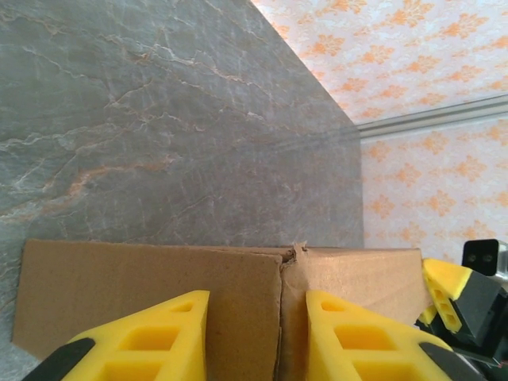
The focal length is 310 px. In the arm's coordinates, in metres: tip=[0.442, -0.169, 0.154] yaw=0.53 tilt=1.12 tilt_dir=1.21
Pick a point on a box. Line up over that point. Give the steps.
Box: at (120, 286)
Going straight down, the gripper lands at: (36, 277)
Gap right in the picture ≈ -0.009 m (measured parallel to the ground, though from here the point appears right of the landing spot)
Gap up in the picture ≈ 0.003 m
Picture right, in the arm's axes = (cos(yaw), sin(yaw)) = (cos(0.53), sin(0.53)) = (0.863, 0.506)
Picture up, in the arm's axes = (-sin(yaw), cos(yaw)) = (-0.506, 0.863)
Move = gap right × picture right + gap up × picture up = -0.009 × (0.863, 0.506) + 0.003 × (-0.506, 0.863) = (-0.009, -0.002) m
Goal = tip + move = (0.442, -0.169) + (-0.009, -0.002) = (0.433, -0.171) m
Distance to move = √((-0.009)² + (-0.002)²) = 0.009 m
Already lined up (within 0.02 m)? 0.009 < 0.02, so yes
